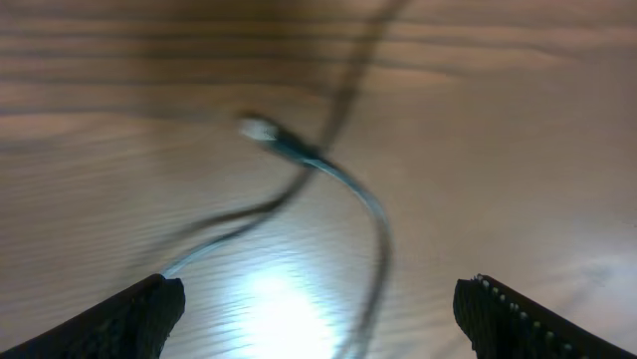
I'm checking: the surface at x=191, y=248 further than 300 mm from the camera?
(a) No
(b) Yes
a
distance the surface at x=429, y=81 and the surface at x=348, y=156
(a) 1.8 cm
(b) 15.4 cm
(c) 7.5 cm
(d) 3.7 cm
c
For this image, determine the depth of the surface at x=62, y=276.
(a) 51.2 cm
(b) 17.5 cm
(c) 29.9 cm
b
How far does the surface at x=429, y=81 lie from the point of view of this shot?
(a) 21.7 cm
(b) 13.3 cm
a
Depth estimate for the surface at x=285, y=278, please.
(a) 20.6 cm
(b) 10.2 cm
a
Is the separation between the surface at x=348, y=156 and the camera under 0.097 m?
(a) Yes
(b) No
b
